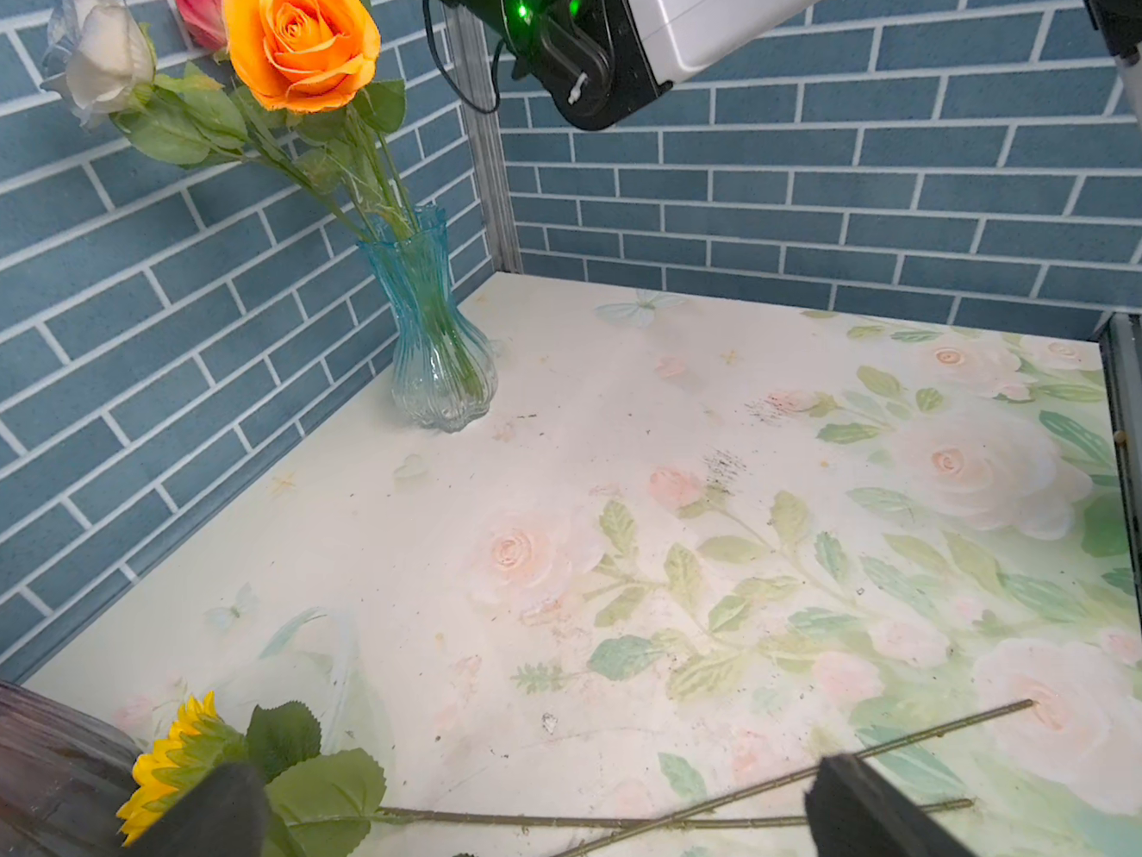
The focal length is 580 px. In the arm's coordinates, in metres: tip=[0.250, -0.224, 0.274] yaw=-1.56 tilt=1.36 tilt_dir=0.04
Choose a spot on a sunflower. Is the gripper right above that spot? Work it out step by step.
Sunflower: at (201, 743)
Where the gripper would land: below the image
Error right in the image ≈ -0.229 m
Error up in the image ≈ 0.115 m
Image right, in the arm's axes = (cos(yaw), sin(yaw)) = (cos(-1.56), sin(-1.56)) = (0.011, -1.000)
Image up, in the arm's axes = (-sin(yaw), cos(yaw)) = (1.000, 0.011)
Move = error right × image right + error up × image up = -0.229 × (0.011, -1.000) + 0.115 × (1.000, 0.011) = (0.112, 0.230) m
Target = tip + move = (0.250, -0.224) + (0.112, 0.230) = (0.362, 0.006) m
Distance to move = √(0.112² + 0.230²) = 0.256 m
Lined up (within 0.02 m)? 0.256 ≥ 0.02, so no
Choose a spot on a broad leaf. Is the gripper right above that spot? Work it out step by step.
Broad leaf: at (281, 740)
Where the gripper would land: below the image
Error right in the image ≈ -0.199 m
Error up in the image ≈ 0.130 m
Image right, in the arm's axes = (cos(yaw), sin(yaw)) = (cos(-1.56), sin(-1.56)) = (0.011, -1.000)
Image up, in the arm's axes = (-sin(yaw), cos(yaw)) = (1.000, 0.011)
Move = error right × image right + error up × image up = -0.199 × (0.011, -1.000) + 0.130 × (1.000, 0.011) = (0.128, 0.200) m
Target = tip + move = (0.250, -0.224) + (0.128, 0.200) = (0.378, -0.024) m
Distance to move = √(0.128² + 0.200²) = 0.237 m
Lined up (within 0.02 m)? 0.237 ≥ 0.02, so no
